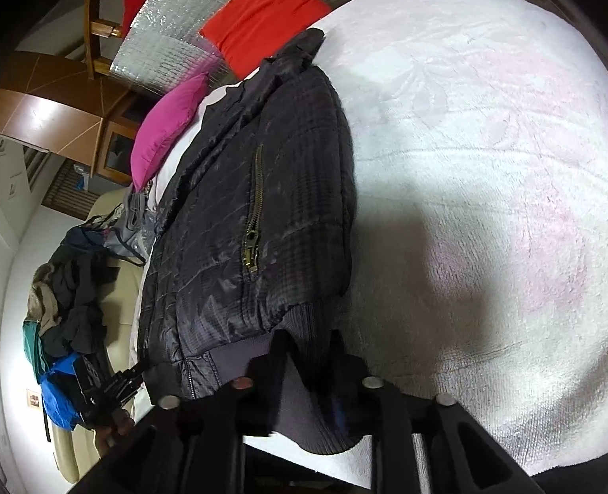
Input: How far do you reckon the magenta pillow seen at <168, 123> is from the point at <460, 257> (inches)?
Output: 30.3
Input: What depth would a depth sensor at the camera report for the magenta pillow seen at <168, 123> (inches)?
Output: 22.7
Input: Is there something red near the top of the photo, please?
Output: Yes, there is.
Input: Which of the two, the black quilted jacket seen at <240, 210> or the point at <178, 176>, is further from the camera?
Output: point at <178, 176>
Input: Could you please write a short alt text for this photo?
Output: A dark quilted jacket lies on a pale bedspread in front of a black gripper.
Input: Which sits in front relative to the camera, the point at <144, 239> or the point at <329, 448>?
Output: point at <329, 448>
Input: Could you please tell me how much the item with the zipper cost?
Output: I'm sorry, but the photo doesn't show what it cost.
